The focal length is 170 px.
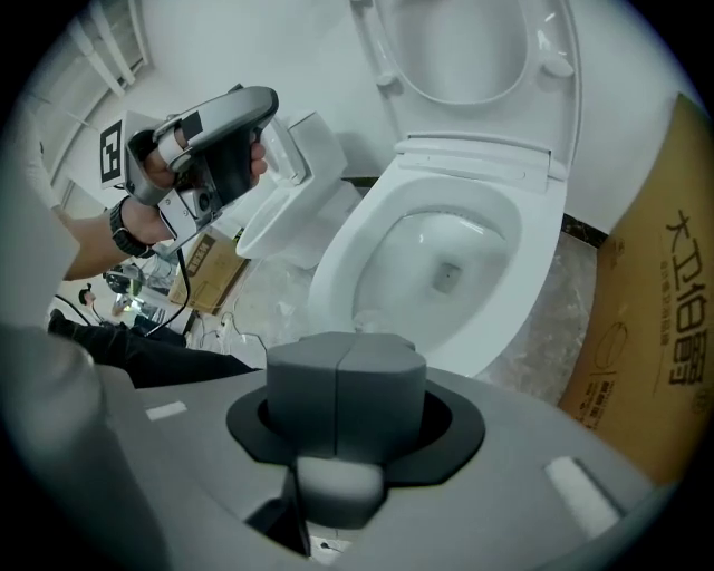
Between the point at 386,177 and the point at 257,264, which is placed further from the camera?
the point at 257,264

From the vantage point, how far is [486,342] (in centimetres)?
15.5

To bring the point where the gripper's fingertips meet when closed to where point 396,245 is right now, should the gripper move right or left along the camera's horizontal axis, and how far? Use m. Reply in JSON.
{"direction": "right", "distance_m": 0.104}

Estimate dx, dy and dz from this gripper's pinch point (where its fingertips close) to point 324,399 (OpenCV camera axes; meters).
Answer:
(-0.006, -0.009, -0.053)

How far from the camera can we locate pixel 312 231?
0.841m

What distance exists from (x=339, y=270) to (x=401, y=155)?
331 millimetres

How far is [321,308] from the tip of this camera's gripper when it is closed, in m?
0.193

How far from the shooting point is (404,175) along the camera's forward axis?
13.15 inches

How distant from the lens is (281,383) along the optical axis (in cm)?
5.5

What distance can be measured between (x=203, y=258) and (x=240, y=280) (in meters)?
0.382

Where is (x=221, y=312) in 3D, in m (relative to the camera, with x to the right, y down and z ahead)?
(-1.260, 0.300, 1.291)

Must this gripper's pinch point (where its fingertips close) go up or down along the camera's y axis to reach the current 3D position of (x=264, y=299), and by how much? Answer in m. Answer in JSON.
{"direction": "down", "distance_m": 0.081}

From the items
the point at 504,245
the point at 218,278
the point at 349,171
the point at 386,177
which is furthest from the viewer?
the point at 218,278

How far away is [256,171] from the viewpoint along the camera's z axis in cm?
14.3

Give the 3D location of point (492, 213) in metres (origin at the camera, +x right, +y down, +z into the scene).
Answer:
(0.259, -0.129, 0.261)

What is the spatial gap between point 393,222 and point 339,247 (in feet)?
0.479

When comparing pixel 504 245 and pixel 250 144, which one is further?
pixel 504 245

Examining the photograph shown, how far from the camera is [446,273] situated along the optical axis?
0.478 meters

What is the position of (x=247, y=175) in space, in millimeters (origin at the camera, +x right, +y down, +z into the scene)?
(-118, -111, 142)

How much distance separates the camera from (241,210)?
129.4 cm

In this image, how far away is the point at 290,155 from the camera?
1.864 ft

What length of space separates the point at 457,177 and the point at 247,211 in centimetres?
165.3

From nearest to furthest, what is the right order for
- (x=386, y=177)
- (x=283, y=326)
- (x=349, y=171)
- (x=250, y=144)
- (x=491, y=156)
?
(x=250, y=144) < (x=491, y=156) < (x=386, y=177) < (x=283, y=326) < (x=349, y=171)

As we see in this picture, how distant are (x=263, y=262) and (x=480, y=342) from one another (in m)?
1.473

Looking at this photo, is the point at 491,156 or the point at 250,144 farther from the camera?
the point at 491,156

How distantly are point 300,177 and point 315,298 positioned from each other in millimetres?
631

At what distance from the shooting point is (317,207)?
2.565 feet
